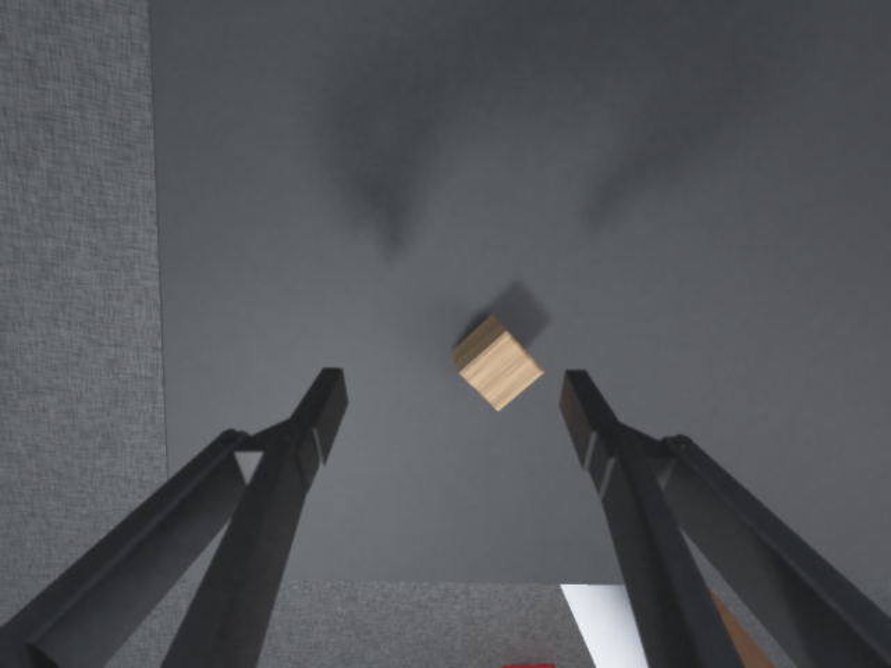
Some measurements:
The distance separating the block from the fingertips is 5.4cm.
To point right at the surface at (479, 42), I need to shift 1.0cm to the right and 11.8cm up.
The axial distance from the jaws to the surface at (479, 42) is 10.1cm.
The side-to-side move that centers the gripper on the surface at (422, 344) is 1.8cm to the left.
